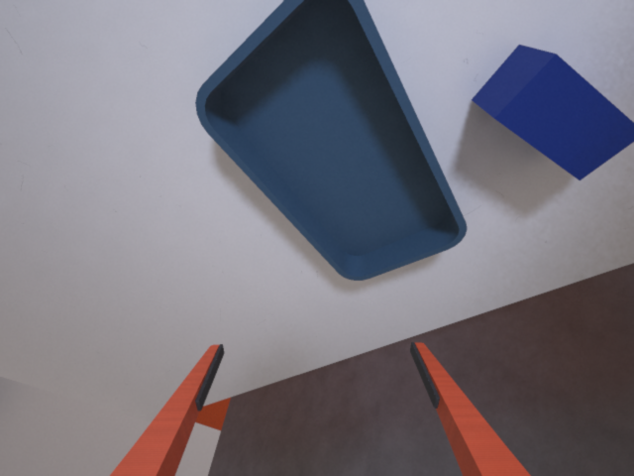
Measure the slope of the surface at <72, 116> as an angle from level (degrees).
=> 0°
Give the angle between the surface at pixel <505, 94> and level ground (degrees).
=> 90°
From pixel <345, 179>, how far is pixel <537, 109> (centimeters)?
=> 12.8 centimetres
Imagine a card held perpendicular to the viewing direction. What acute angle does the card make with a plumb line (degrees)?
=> 49°
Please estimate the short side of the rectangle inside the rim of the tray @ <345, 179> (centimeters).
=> 10.6 centimetres
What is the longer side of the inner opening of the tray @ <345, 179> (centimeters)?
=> 19.3 centimetres
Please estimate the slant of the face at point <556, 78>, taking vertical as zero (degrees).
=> 90°
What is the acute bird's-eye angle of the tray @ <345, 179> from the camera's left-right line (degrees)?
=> 54°
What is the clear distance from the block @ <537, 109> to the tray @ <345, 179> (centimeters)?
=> 3.5 centimetres
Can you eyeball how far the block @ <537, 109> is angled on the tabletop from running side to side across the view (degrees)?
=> 28°
